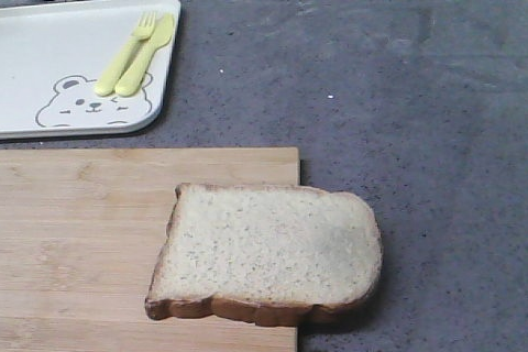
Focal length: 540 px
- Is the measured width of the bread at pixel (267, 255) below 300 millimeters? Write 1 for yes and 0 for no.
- 1
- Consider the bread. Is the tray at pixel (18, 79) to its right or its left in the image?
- Left
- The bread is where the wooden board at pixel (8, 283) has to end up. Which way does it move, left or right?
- Right
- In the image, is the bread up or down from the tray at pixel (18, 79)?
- Down
